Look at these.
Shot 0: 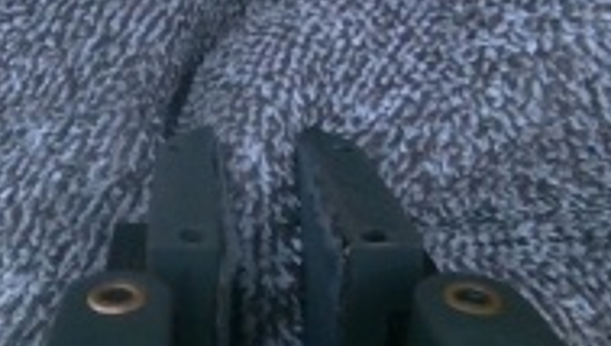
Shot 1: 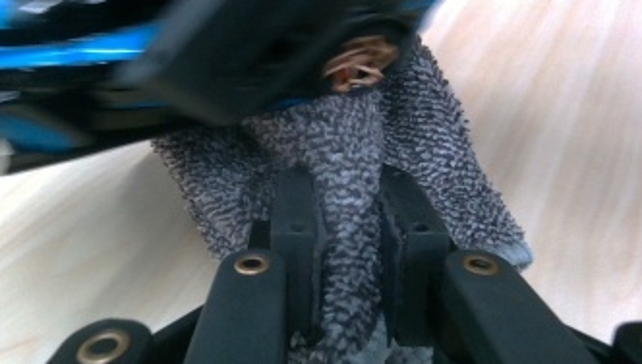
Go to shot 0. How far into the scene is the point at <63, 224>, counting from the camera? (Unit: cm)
About 9 centimeters.
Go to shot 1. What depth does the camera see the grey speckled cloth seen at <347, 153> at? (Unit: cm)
Maybe 9 centimeters.
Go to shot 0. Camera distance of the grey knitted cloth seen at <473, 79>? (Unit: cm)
About 9 centimeters from the camera.
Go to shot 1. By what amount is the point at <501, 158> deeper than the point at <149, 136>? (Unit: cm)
12 centimeters, approximately.
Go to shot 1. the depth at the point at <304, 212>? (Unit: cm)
The point at <304, 212> sits about 8 centimeters away.
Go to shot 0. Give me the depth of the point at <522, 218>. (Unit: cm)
The depth is 9 centimeters.
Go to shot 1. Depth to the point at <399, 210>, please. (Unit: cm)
The depth is 8 centimeters.
